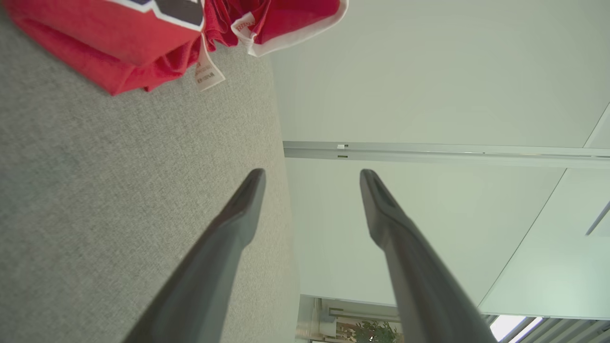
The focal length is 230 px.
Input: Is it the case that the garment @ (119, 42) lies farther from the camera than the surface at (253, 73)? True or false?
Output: False.
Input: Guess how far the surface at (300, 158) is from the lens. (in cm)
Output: About 84.5 cm.
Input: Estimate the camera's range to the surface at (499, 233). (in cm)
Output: 86.6 cm or so.
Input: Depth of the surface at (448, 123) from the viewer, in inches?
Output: 27.0 in from the camera.
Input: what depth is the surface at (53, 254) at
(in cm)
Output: Roughly 10.0 cm from the viewpoint.
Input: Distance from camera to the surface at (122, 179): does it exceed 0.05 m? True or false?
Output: True.
